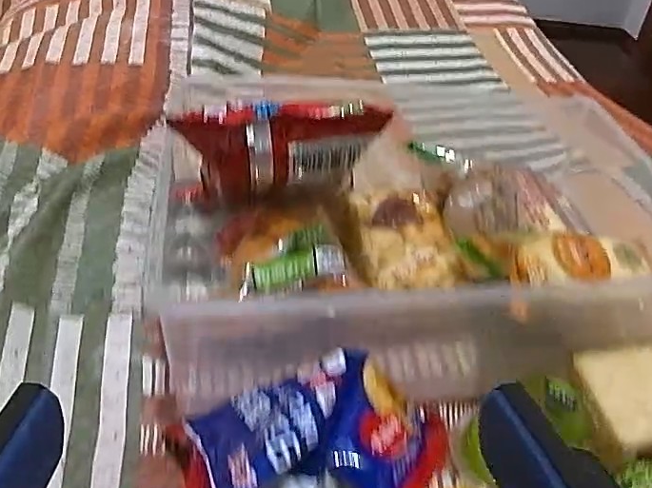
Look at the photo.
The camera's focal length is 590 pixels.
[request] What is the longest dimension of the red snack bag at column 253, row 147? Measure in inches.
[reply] 3.1 in
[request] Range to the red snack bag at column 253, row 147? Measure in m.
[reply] 0.240 m
